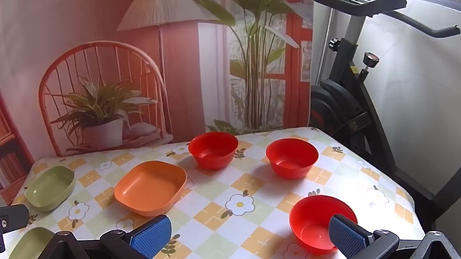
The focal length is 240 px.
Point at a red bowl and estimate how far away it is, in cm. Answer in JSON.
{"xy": [213, 149], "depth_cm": 63.2}
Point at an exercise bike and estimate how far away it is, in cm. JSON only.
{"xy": [343, 111], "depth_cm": 87.4}
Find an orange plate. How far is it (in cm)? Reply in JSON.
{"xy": [151, 188], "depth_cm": 52.1}
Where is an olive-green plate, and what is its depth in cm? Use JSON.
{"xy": [53, 186], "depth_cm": 50.3}
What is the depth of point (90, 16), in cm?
46.6
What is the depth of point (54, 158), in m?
0.632
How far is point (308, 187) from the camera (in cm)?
53.1
